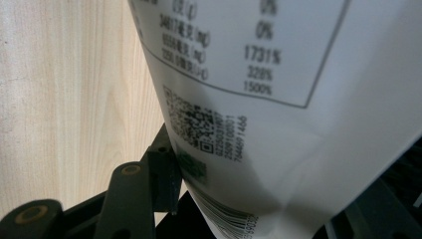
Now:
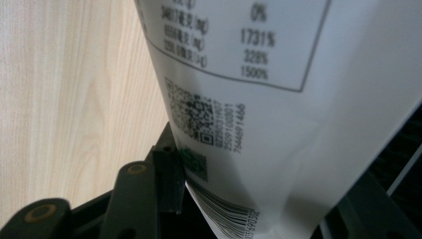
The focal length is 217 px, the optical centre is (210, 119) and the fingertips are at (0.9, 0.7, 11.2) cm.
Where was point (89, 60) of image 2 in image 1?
[105, 69]
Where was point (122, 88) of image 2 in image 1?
[140, 94]
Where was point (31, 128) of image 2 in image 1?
[57, 140]
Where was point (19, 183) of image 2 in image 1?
[50, 193]
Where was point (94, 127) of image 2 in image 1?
[115, 135]
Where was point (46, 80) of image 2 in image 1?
[67, 92]
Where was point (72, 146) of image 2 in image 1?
[96, 155]
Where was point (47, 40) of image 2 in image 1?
[64, 54]
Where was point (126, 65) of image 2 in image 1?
[142, 71]
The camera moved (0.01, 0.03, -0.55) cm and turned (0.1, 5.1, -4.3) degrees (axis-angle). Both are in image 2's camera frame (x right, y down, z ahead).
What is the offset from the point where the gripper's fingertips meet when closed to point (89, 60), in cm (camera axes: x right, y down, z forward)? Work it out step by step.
In image 1: (105, 69)
Lens distortion: small
With the camera's turn undone = (105, 69) rotated by (-0.1, -5.1, 4.3) degrees = (84, 58)
Parallax in x = 84 − 89 = -5 px, too small to triangulate
Depth by eye ≈ 19.0 cm
Right of the camera = (x − centre x) × depth ÷ focal length = (89 − 210) × 19.0 ÷ 217 = -10.6 cm
Down from the camera = (y − centre y) × depth ÷ focal length = (60 − 119) × 19.0 ÷ 217 = -5.2 cm
Offset = (right, down, depth) − fingertips = (-10.6, -5.2, 19.0) − (0.9, 0.7, 11.2) = (-11.5, -5.9, 7.8) cm
Would closing now pinch that exact spot? no
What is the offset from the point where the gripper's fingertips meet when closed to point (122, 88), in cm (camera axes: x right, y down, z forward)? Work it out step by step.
In image 1: (140, 94)
Lens distortion: small
With the camera's turn undone = (140, 94) rotated by (-0.1, -5.1, 4.3) degrees = (120, 87)
Parallax in x = 120 − 122 = -2 px, too small to triangulate
Depth by eye ≈ 24.7 cm
Right of the camera = (x − centre x) × depth ÷ focal length = (122 − 210) × 24.7 ÷ 217 = -10.0 cm
Down from the camera = (y − centre y) × depth ÷ focal length = (88 − 119) × 24.7 ÷ 217 = -3.5 cm
Offset = (right, down, depth) − fingertips = (-10.0, -3.5, 24.7) − (0.9, 0.7, 11.2) = (-10.9, -4.2, 13.5) cm
Would closing now pinch that exact spot? no
